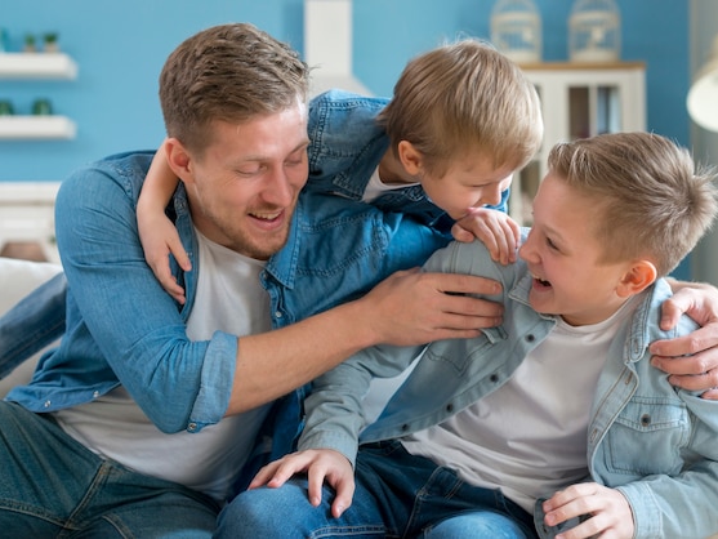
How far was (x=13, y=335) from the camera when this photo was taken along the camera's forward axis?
1.73m

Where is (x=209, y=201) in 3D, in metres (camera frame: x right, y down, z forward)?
(-0.23, -0.11, 1.48)

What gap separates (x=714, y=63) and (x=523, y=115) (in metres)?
2.17

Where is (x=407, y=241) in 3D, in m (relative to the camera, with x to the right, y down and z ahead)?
(0.08, -0.05, 1.59)

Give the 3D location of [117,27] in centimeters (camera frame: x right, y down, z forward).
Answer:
(-134, -135, 528)

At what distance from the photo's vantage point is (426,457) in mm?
1440

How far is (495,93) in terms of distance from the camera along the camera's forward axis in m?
1.47

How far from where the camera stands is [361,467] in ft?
4.66

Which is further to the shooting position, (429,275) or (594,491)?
(429,275)

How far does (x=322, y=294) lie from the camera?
1.56 meters

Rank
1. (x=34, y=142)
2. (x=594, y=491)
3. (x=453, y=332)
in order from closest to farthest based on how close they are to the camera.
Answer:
(x=594, y=491) → (x=453, y=332) → (x=34, y=142)

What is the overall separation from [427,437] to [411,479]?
83mm

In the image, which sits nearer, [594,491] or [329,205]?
[594,491]

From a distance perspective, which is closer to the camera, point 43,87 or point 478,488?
point 478,488

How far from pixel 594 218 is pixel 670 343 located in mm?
195

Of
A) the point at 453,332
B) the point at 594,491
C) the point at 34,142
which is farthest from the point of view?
the point at 34,142

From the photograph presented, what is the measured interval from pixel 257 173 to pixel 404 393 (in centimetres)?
43

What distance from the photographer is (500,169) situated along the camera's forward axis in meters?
1.50

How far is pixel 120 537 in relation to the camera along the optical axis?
4.62 ft

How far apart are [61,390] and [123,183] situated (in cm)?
36

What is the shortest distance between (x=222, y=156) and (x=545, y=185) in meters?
0.48

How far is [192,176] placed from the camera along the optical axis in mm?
1492

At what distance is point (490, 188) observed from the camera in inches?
60.3
